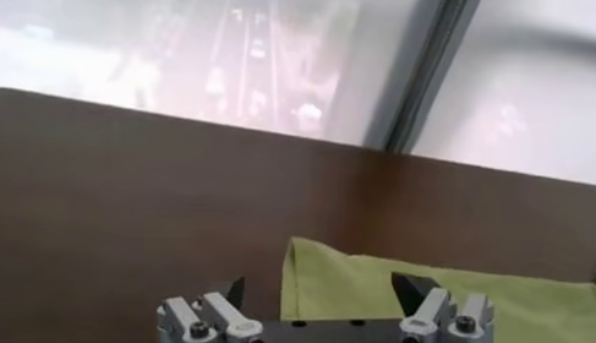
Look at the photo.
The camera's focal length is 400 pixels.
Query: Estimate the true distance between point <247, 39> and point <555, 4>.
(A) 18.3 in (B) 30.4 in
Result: A
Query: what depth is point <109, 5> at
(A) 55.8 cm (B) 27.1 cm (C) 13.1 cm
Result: A
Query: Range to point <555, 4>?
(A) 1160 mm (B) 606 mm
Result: B
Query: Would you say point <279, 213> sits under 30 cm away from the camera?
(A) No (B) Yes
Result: A
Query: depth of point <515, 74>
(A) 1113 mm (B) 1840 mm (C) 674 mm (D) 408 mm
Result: C
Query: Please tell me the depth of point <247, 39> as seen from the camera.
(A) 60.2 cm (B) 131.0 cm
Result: A
